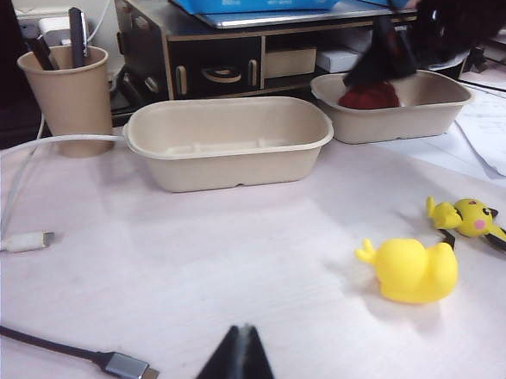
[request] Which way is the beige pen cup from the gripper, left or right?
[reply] Left.
